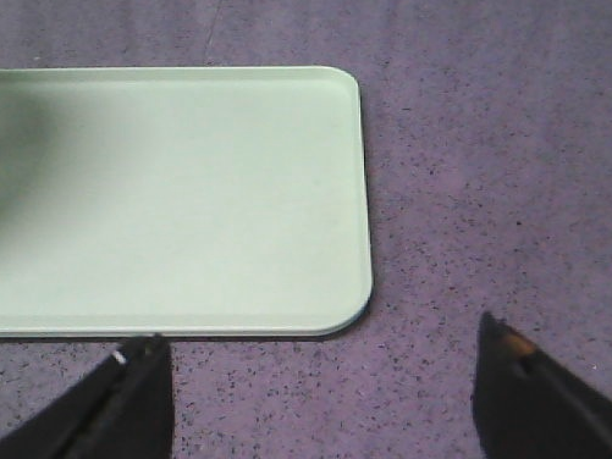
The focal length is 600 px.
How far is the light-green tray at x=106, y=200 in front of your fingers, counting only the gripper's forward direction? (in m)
0.280 meters
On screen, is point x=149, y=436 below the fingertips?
yes
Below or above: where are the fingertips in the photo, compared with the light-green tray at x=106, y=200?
below
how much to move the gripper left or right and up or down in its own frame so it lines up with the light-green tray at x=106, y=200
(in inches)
5.5 inches to the left and 2.5 inches down
